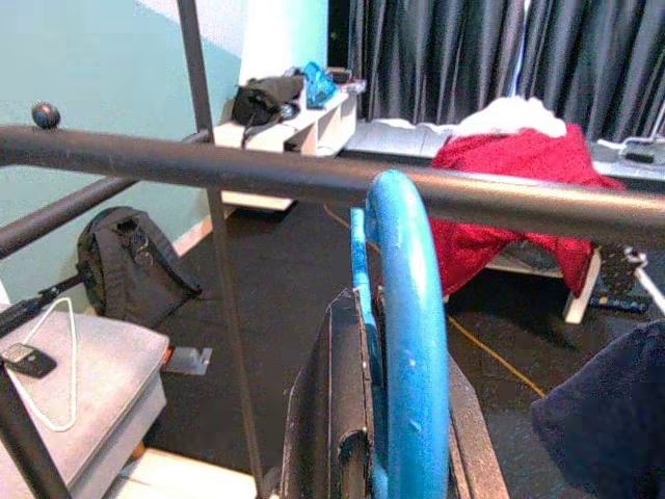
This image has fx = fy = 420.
Question: Need depth of the spot at pixel [82, 447] from the camera. [cm]
Answer: 69.4 centimetres

Question: Need depth of the spot at pixel [494, 141] from the camera. [cm]
Answer: 162.6 centimetres

Question: Need depth of the spot at pixel [470, 389] from the camera. [cm]
Answer: 7.8 centimetres

Question: Need depth of the spot at pixel [376, 396] from the camera. [cm]
Answer: 7.6 centimetres

Question: Need depth of the spot at pixel [76, 207] from the camera. [cm]
Answer: 34.0 centimetres

Question: Need depth of the spot at pixel [76, 193] from the camera. [cm]
Answer: 34.7 centimetres

Question: Tell me how far into the scene the spot at pixel [346, 315] sits, measured from the camera. [cm]
Answer: 8.5 centimetres

Question: how far the spot at pixel [470, 389] from the spot at pixel [346, 315]
[cm]
Answer: 2.7 centimetres

